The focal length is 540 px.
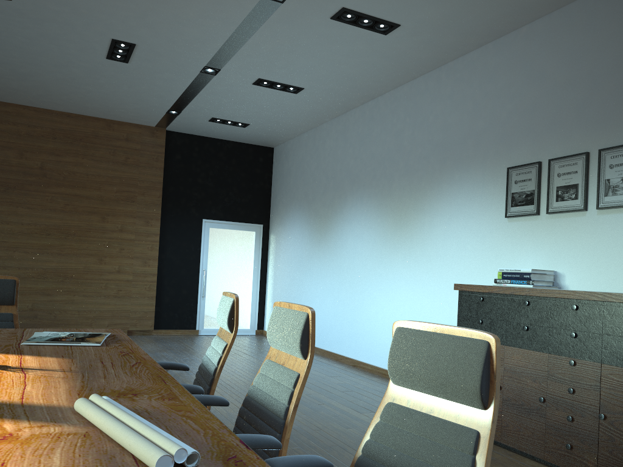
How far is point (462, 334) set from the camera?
1.51 m

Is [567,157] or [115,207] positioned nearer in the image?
[567,157]

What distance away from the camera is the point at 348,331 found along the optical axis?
7700 mm

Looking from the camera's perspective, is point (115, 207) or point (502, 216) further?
point (115, 207)

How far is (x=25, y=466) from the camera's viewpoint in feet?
3.86

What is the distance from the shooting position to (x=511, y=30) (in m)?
5.23

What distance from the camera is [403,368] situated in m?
1.65

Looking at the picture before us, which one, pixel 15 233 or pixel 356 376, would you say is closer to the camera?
pixel 356 376

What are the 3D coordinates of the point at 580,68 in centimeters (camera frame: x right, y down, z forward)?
(227, -161, 455)

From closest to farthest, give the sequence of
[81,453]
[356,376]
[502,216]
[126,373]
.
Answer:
[81,453], [126,373], [502,216], [356,376]

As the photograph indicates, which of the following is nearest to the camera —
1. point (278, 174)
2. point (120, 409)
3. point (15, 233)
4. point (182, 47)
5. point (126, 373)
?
point (120, 409)

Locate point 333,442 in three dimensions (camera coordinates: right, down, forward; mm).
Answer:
(162, 1378, 4034)

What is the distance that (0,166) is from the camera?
8520 millimetres

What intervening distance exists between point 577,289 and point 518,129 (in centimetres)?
164

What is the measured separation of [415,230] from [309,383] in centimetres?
218

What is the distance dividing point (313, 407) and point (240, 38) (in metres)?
3.88

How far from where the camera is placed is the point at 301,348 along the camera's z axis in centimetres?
209

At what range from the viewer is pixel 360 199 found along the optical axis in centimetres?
762

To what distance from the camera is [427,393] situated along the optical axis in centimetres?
159

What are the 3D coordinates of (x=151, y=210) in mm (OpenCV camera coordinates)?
(-2831, -857, 9553)

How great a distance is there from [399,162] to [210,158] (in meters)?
4.52

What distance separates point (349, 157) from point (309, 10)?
3093 millimetres

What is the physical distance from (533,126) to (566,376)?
2418mm
